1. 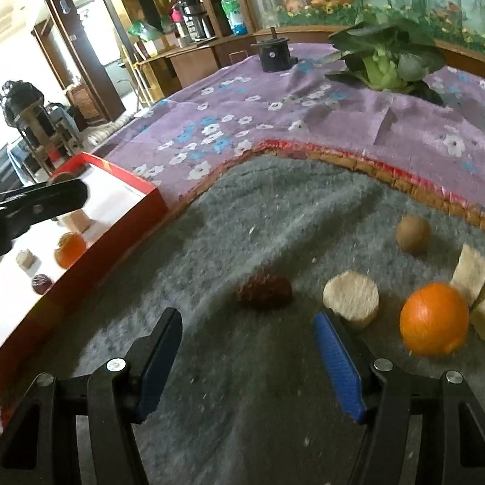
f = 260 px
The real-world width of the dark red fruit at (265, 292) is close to 3 centimetres.
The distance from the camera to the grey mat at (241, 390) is 11 centimetres.
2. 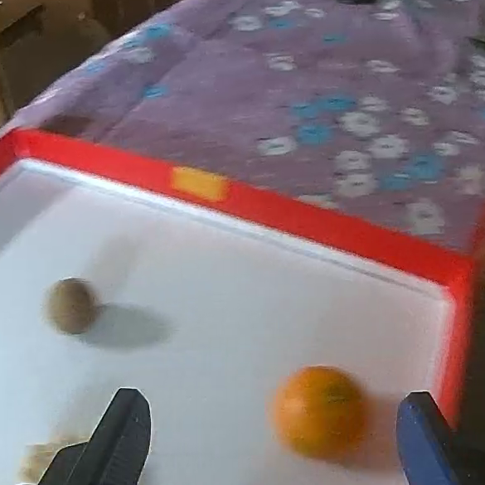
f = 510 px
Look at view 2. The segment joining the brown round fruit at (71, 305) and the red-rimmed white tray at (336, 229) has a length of 12 centimetres.
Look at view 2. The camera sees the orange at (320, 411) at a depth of 16 centimetres.
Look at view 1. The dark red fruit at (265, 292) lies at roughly 13 centimetres from the camera.
